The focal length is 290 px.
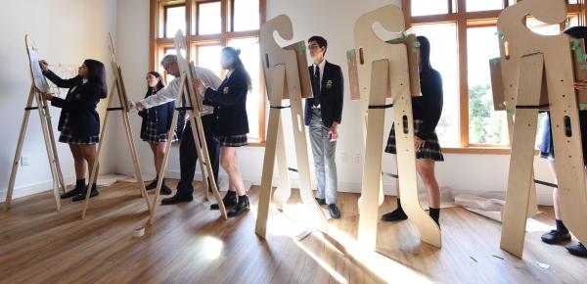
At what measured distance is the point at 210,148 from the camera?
8.53ft

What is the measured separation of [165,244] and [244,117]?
104cm

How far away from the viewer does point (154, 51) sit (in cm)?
389

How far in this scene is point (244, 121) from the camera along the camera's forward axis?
89.4 inches

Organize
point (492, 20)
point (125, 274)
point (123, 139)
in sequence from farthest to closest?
point (123, 139) > point (492, 20) > point (125, 274)

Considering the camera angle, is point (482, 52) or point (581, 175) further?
point (482, 52)

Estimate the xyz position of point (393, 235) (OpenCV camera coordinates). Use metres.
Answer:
(0.68, 0.64, 1.97)

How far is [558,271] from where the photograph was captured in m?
1.48

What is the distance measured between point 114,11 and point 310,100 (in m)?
3.37

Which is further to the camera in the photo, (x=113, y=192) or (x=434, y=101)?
(x=113, y=192)

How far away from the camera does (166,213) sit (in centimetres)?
239

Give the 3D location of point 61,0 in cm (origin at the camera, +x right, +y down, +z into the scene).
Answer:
(-262, -159, 326)

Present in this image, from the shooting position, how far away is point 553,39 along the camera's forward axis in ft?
4.78

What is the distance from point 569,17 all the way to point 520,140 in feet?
7.74

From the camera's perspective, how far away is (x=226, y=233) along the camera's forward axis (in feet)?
6.42

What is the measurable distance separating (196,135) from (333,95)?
1126 mm

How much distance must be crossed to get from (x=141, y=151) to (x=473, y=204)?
159 inches

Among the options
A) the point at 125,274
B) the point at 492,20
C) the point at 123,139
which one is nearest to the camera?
the point at 125,274

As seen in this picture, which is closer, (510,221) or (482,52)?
(510,221)

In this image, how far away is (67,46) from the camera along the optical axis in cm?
334

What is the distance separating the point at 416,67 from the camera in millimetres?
1551

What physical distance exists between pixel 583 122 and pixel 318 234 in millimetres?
1722

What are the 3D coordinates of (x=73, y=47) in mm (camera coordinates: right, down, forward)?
(-2597, -1116, 3422)
